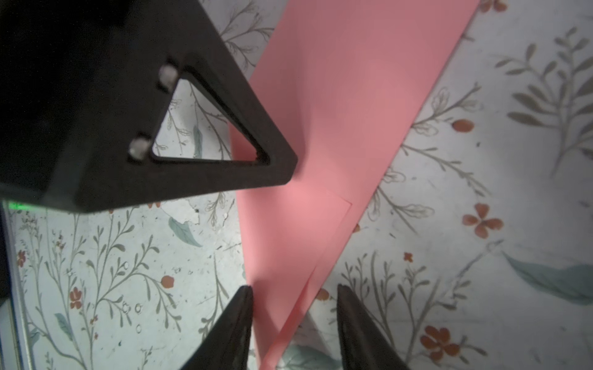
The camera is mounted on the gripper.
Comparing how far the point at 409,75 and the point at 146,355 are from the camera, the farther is the point at 146,355.
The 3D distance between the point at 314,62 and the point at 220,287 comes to 0.133m.
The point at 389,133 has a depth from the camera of 0.101m.
